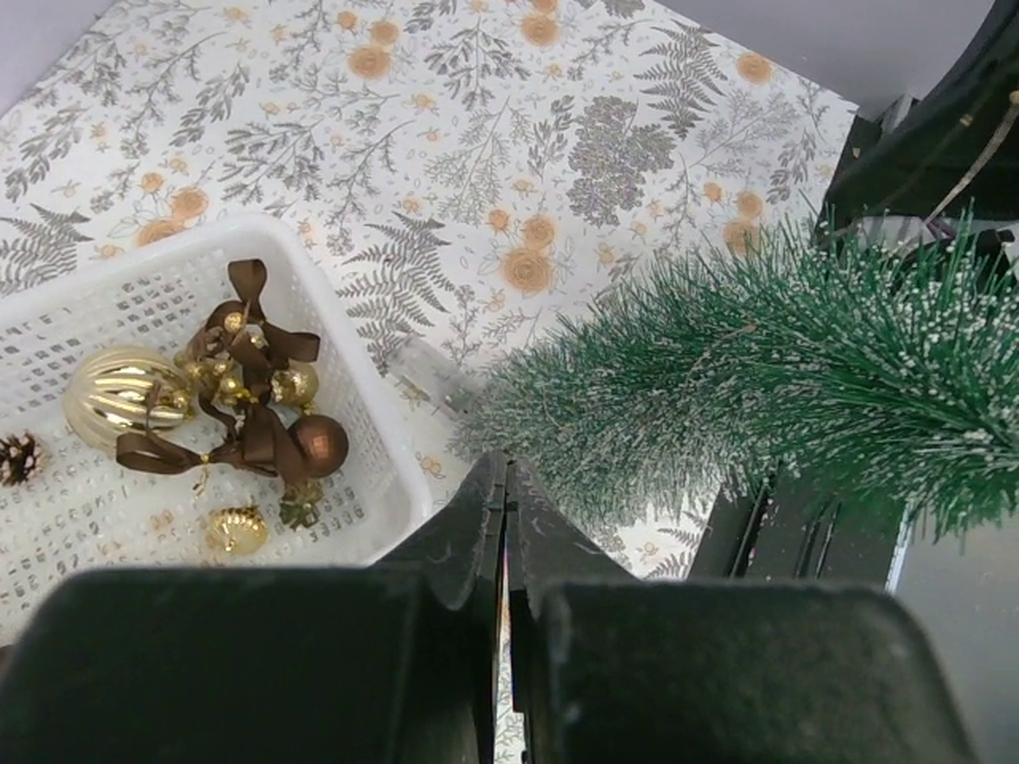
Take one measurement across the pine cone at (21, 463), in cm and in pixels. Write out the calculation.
True size ≈ 3.2 cm
Edges: (21, 436), (21, 483)
Size in pixels = 483 − 436 = 47 px
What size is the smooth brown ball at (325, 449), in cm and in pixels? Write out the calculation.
True size ≈ 4.4 cm
Edges: (310, 416), (336, 470)
Size in pixels = √((336 − 310)² + (470 − 416)²) = 60 px
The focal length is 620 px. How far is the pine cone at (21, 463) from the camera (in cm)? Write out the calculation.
Depth = focal length × true size / size in pixels = 620 × 3.2 / 47 = 42.2 cm
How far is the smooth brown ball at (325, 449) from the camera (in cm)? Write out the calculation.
Depth = focal length × true size / size in pixels = 620 × 4.4 / 60 = 45.5 cm
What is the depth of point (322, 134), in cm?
57.5
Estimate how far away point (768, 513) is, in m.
0.531
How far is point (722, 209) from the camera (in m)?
0.615
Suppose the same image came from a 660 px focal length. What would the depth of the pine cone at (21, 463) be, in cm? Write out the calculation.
Depth = focal length × true size / size in pixels = 660 × 3.2 / 47 = 44.9 cm
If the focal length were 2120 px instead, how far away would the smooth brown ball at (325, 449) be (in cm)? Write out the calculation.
Depth = focal length × true size / size in pixels = 2120 × 4.4 / 60 = 155.5 cm
